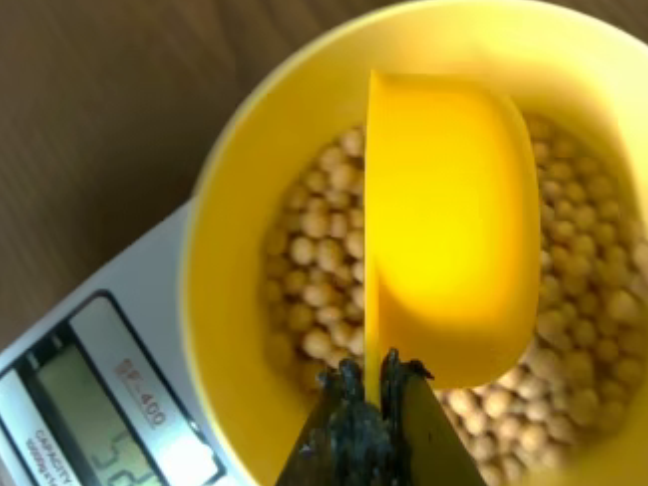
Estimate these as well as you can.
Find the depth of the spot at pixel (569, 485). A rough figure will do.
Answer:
15 cm
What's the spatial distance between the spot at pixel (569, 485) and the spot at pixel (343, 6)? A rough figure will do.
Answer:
17 cm
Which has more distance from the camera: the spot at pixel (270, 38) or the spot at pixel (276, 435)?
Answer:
the spot at pixel (270, 38)
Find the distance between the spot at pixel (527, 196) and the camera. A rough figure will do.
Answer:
11 cm
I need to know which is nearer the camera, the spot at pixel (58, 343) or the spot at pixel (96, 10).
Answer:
the spot at pixel (58, 343)
